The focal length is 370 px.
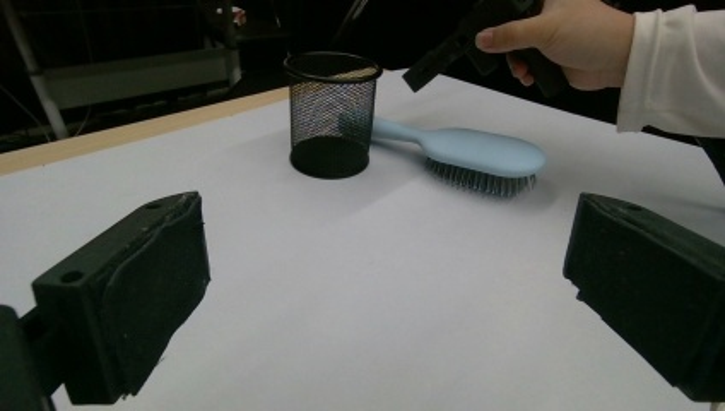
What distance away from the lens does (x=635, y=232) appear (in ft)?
0.240

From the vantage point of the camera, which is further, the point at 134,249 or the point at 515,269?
the point at 515,269

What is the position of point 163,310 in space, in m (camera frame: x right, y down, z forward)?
(-0.039, 0.021, 0.073)

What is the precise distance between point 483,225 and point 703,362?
0.260m

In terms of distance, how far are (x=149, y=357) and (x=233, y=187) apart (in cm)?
28.3

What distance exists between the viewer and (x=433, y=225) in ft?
1.026

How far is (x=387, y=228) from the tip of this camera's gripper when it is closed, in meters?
0.192

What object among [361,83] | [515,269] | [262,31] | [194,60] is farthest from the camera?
[262,31]

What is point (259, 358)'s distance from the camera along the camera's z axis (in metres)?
0.201

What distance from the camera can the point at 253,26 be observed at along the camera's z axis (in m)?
1.989

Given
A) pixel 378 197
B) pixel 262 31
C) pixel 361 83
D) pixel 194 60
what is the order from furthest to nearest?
1. pixel 262 31
2. pixel 194 60
3. pixel 378 197
4. pixel 361 83

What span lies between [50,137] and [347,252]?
191.9cm

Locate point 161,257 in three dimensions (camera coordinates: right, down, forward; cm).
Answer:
(-3.9, 1.0, 7.2)

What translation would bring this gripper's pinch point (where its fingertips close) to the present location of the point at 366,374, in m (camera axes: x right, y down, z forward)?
(-0.007, 0.084, 0.086)

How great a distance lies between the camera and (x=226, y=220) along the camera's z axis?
0.980 ft

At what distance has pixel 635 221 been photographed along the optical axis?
75mm

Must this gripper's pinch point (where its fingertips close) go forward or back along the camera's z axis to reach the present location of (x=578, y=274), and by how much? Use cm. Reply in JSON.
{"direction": "back", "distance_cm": 2.4}

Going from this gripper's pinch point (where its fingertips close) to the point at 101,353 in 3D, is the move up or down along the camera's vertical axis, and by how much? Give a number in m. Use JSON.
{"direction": "down", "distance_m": 0.017}

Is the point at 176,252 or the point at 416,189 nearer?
the point at 176,252

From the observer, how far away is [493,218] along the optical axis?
327mm

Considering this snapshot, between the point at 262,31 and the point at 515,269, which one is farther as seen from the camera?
the point at 262,31

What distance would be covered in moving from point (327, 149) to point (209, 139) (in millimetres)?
155

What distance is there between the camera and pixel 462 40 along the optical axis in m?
0.343

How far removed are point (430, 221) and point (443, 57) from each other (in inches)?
6.38

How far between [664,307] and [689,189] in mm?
453

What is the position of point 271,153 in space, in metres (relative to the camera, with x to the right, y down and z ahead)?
(-0.096, -0.055, 0.397)

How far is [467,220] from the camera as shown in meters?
0.323
